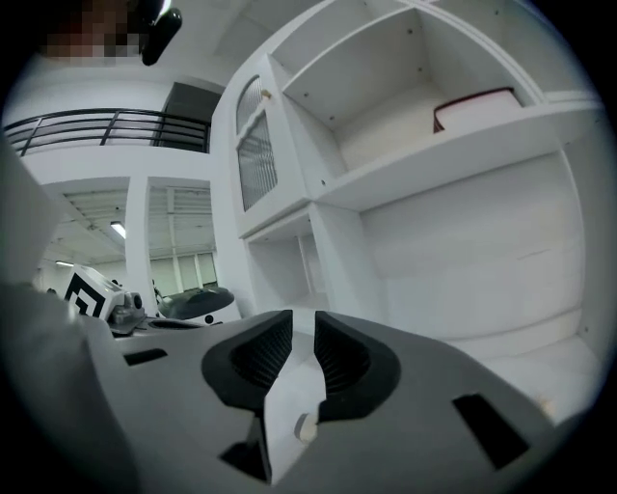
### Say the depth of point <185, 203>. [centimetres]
approx. 213 centimetres

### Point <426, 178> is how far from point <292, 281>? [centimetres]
approx. 49 centimetres

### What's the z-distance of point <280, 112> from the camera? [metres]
approx. 0.26 metres

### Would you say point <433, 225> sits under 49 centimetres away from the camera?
yep

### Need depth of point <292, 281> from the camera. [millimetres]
approx. 526 millimetres

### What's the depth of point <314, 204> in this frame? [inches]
approx. 10 inches

